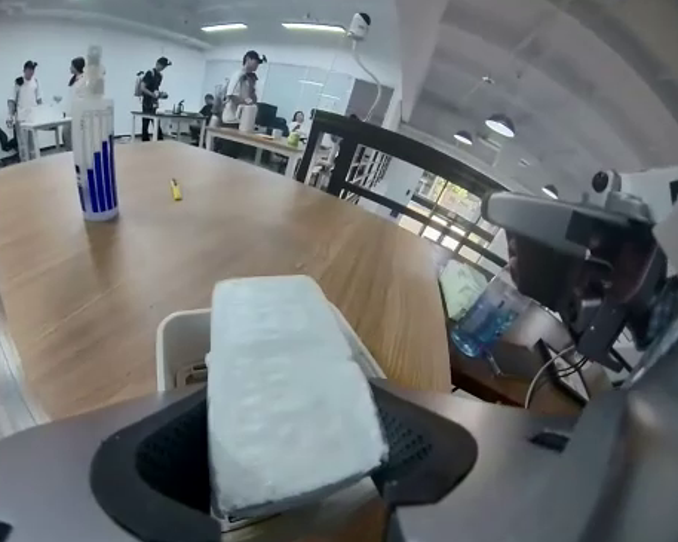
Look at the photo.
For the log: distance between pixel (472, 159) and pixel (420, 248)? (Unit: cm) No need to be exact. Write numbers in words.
Five hundred fifty-seven centimetres.

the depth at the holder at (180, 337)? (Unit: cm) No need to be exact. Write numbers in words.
Eleven centimetres.

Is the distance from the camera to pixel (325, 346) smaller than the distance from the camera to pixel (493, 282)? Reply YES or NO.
YES.

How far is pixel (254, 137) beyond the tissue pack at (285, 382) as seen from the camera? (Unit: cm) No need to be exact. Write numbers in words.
One hundred fifty-three centimetres.

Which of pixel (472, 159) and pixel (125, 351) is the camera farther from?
Pixel (472, 159).

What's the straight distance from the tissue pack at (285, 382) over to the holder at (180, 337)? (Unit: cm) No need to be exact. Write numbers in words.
Nine centimetres.

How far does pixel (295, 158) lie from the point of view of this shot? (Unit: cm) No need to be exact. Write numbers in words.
One hundred fifty-nine centimetres.

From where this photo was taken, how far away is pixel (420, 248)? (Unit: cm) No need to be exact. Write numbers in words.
Sixty-one centimetres.

